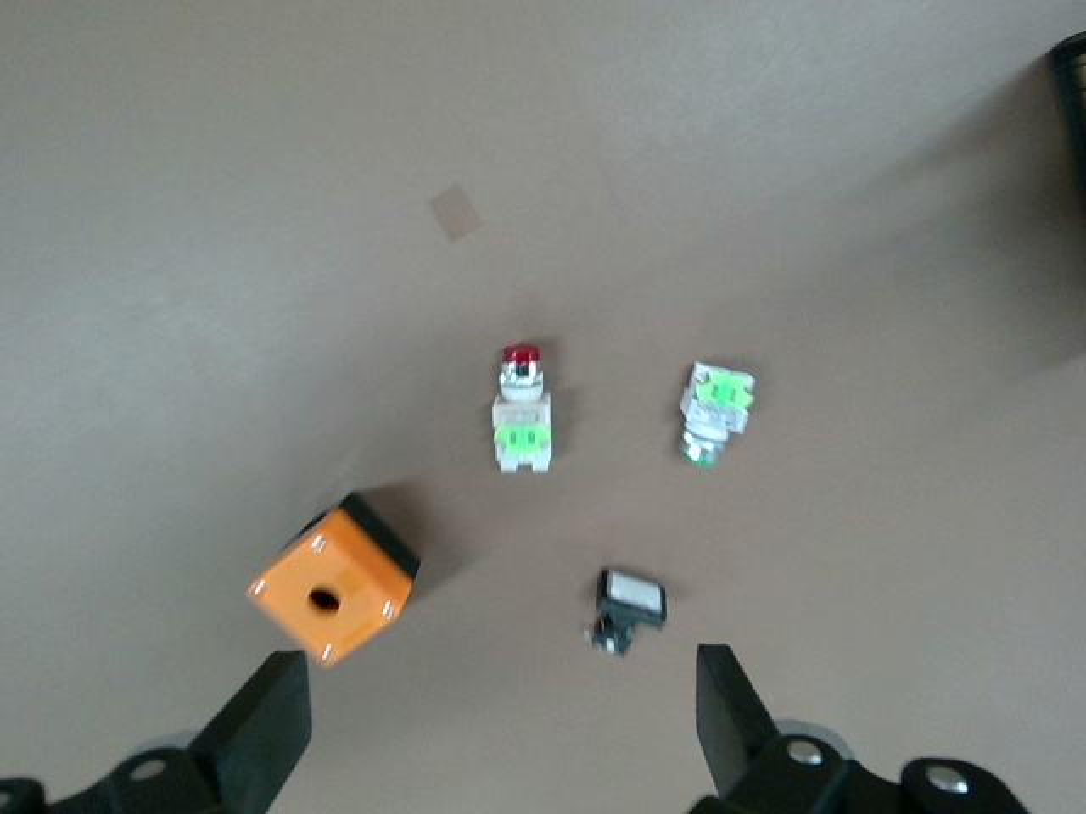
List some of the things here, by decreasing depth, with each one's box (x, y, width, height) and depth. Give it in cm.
black object: [587, 570, 80, 85], 46.1 cm
green and white switch: [492, 344, 59, 129], 42.5 cm
orange box: [248, 493, 171, 175], 42.3 cm
green and white switch: [680, 361, 75, 107], 41.7 cm

